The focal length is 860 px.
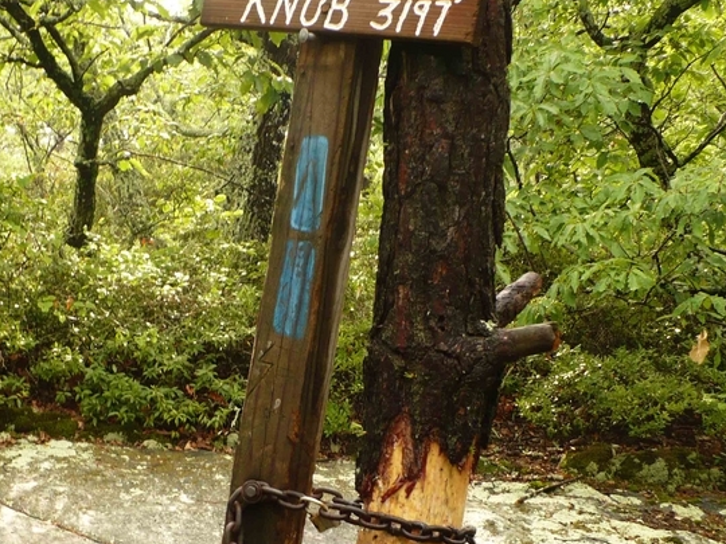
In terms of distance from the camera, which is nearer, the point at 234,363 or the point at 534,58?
the point at 534,58

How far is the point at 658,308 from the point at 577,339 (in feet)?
2.38

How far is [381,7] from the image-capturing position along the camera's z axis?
229 centimetres

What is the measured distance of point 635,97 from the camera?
17.0 feet

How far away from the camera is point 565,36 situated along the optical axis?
18.0ft

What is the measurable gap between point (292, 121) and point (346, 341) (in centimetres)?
439

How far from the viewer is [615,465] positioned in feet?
20.7

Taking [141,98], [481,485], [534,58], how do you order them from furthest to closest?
[141,98] → [481,485] → [534,58]

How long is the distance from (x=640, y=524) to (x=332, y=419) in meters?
2.13

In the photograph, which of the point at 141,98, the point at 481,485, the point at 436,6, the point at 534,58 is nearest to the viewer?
the point at 436,6

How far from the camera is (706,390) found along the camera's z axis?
23.5ft

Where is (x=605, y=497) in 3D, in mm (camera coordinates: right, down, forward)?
(1595, 1491, 5811)

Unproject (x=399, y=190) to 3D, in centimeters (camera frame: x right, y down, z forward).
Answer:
(10, -22, 237)

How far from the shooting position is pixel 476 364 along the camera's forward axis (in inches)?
90.8

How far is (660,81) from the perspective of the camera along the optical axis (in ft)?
20.9

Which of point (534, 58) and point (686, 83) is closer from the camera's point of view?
point (534, 58)

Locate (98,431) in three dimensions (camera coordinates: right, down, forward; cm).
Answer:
(-180, 109, 576)

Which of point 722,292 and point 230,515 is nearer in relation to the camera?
point 230,515

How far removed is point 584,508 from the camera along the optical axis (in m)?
5.55

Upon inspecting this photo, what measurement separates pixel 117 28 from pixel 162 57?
4.45 feet

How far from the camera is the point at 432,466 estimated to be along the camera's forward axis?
7.57 feet

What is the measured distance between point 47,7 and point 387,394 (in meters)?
6.17

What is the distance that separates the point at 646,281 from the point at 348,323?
9.23ft
